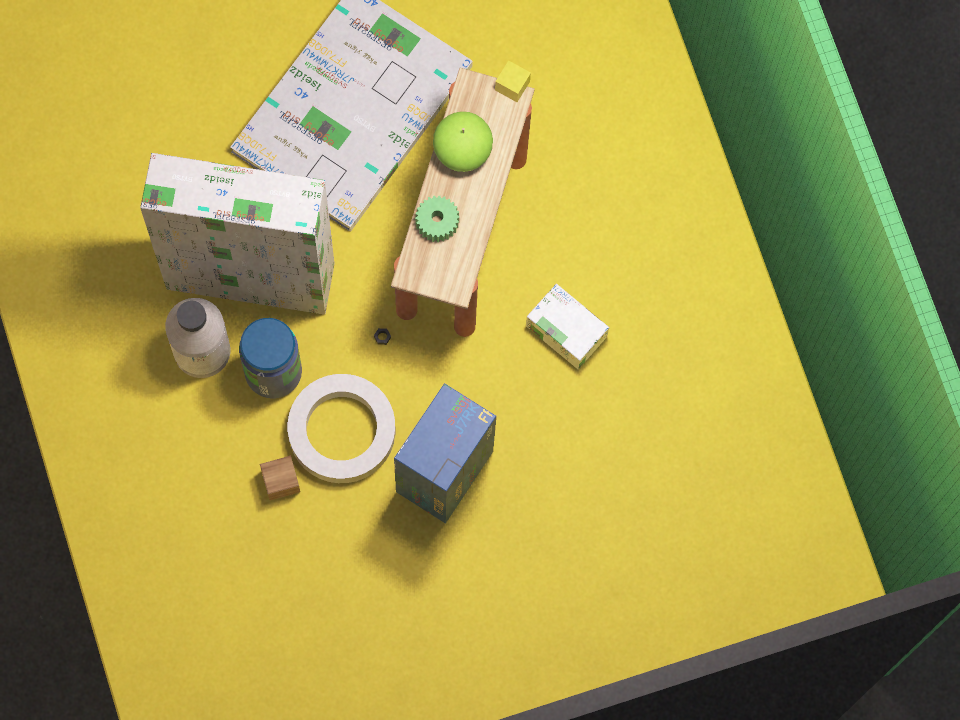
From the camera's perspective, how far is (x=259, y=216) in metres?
2.78

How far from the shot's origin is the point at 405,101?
3101 mm

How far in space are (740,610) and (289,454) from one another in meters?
0.51

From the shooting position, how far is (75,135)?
3.10 meters

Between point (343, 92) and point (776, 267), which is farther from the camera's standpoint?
point (776, 267)

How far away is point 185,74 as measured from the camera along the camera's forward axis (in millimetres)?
3124

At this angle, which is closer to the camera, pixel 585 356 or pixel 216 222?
pixel 216 222

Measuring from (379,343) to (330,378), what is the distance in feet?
0.23

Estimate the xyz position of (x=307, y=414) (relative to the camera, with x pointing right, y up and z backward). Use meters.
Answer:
(-0.184, -0.058, -3.001)

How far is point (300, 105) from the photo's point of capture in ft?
10.16

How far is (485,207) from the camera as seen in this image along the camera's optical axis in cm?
291.5

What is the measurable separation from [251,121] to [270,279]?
227mm

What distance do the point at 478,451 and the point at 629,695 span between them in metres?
0.38

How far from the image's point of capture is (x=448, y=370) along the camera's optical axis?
9.978ft

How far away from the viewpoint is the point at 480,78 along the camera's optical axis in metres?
2.95

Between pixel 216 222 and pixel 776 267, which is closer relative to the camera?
pixel 216 222

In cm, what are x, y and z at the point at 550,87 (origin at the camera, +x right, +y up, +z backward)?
(7.8, 30.3, -312.7)
